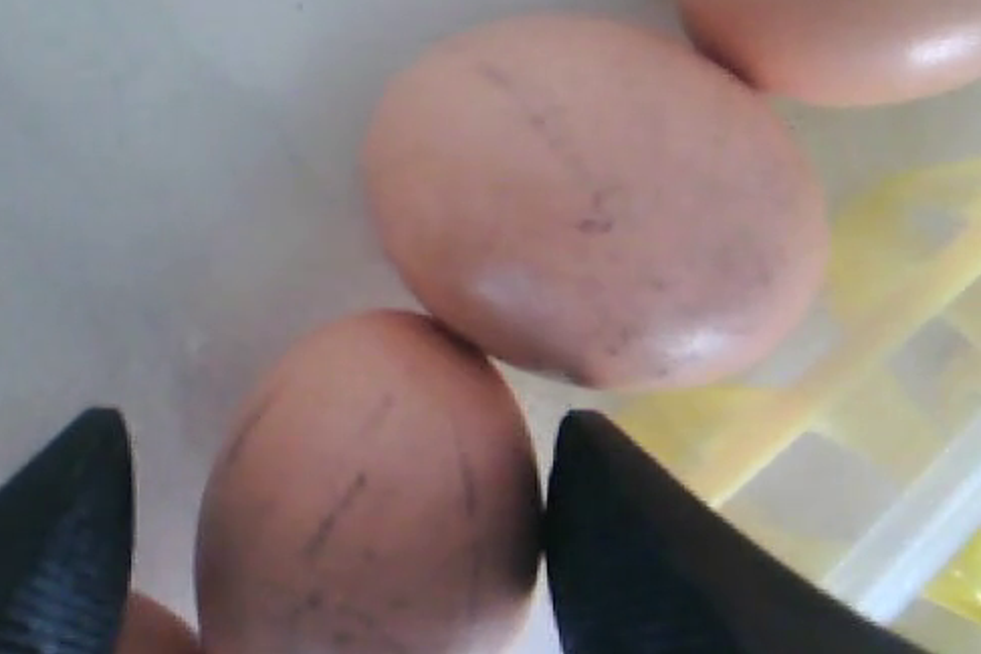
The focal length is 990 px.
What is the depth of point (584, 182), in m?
0.103
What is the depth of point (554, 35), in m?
0.113
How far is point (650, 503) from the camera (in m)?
0.094
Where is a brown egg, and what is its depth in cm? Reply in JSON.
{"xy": [372, 515], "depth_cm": 10.4}
